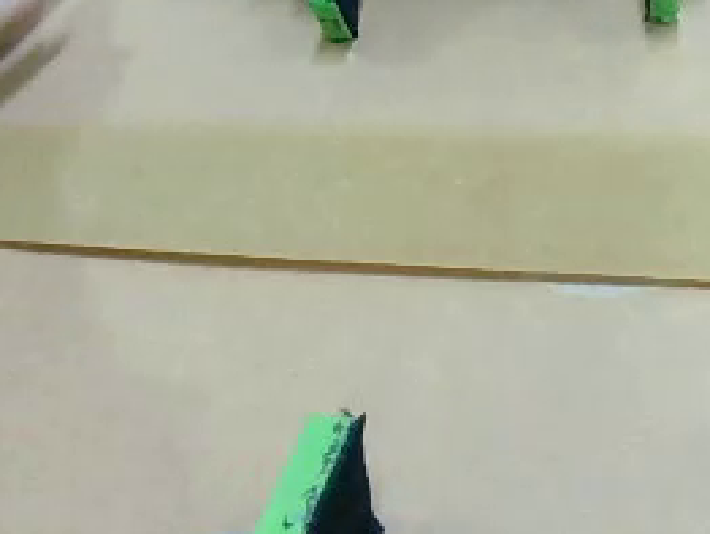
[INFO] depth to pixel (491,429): 16.7 cm
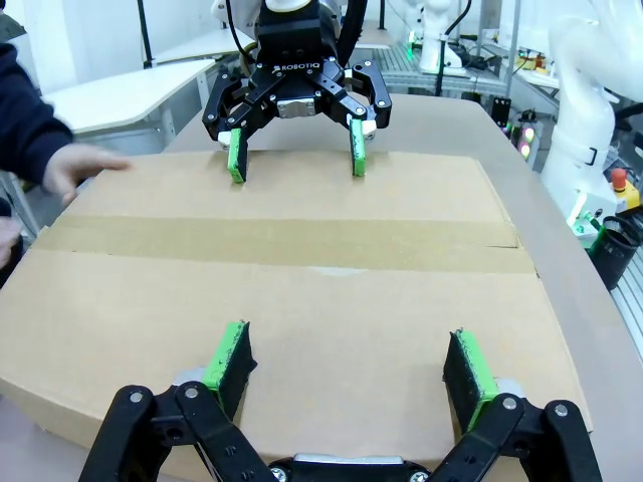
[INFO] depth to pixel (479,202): 23.9 cm
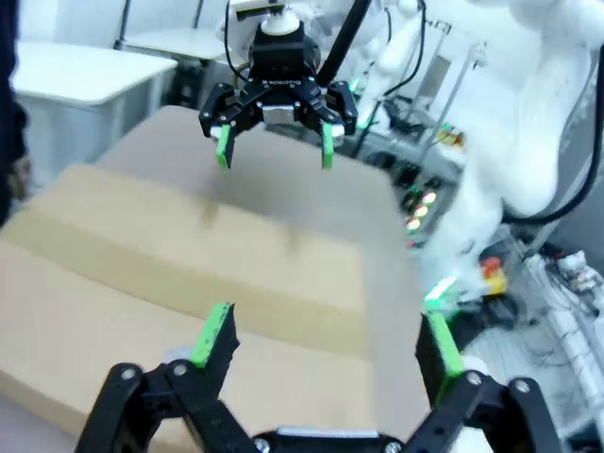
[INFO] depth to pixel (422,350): 12.8 cm
